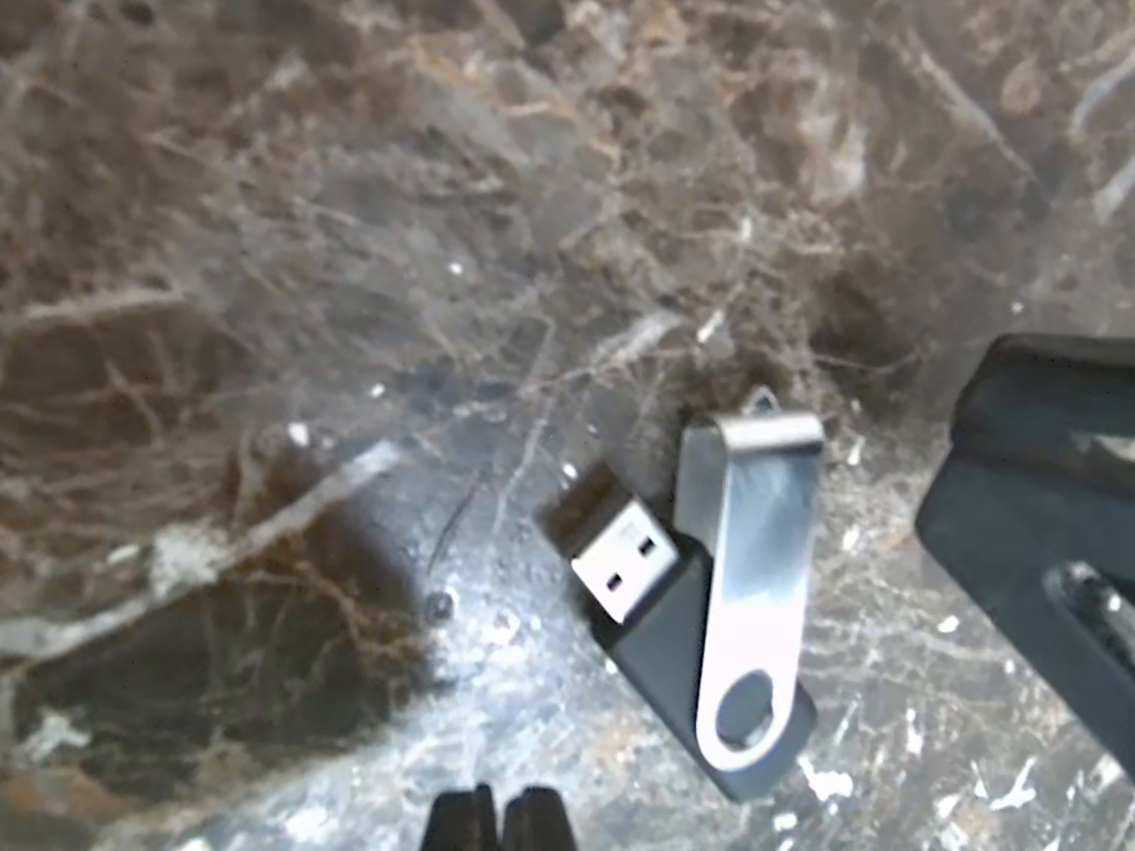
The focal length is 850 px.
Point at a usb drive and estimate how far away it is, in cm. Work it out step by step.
Pixel: (699, 589)
Edges: (690, 754), (696, 424)
Span in pixels = √((696 - 690)² + (754 - 424)²) = 330 px
True span ≈ 4.3 cm
Depth = focal length · true span / span in pixels = 850 · 4.3 / 330 = 11.1 cm
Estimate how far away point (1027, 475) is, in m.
0.10
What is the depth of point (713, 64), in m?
0.10
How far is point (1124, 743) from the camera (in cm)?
9.8
